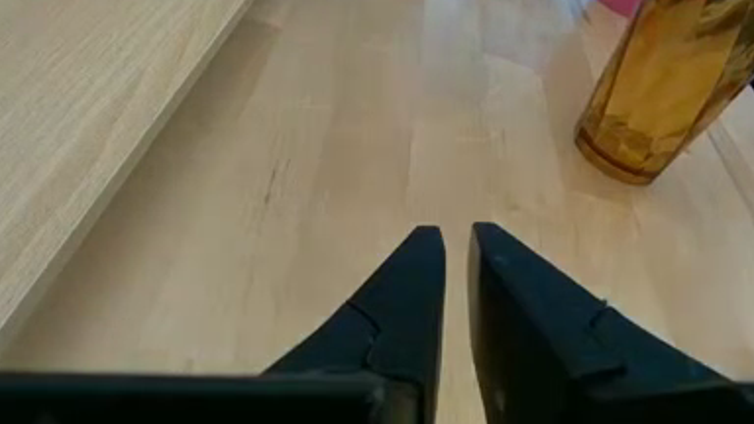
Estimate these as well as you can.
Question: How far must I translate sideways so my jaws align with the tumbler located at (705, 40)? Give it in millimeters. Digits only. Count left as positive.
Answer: -156

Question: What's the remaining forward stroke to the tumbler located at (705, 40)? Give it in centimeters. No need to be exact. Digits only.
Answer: 25

